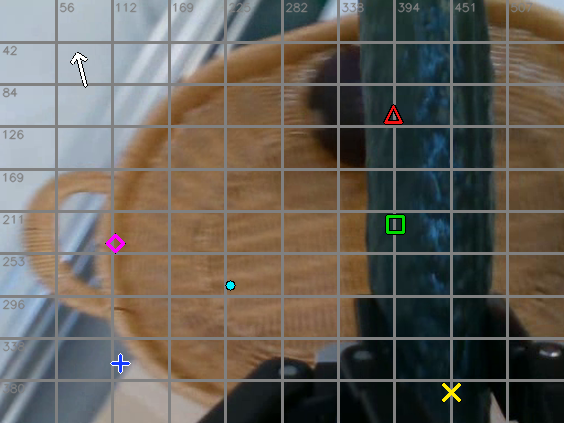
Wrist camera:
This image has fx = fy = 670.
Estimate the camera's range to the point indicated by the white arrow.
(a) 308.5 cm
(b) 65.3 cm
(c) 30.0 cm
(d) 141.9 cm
b
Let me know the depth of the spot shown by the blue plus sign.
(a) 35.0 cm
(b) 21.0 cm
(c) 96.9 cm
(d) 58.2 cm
d
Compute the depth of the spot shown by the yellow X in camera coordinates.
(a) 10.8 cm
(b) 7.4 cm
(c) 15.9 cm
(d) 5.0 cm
c
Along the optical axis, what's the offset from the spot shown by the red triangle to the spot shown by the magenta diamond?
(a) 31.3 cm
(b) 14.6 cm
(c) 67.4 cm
a
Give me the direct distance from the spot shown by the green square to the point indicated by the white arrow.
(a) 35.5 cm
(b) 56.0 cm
b
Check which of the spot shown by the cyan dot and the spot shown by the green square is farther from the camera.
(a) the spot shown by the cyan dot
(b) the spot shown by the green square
a
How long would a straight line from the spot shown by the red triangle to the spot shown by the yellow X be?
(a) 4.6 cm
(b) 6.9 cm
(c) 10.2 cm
b
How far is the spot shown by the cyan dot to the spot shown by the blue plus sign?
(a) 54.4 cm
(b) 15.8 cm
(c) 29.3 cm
b
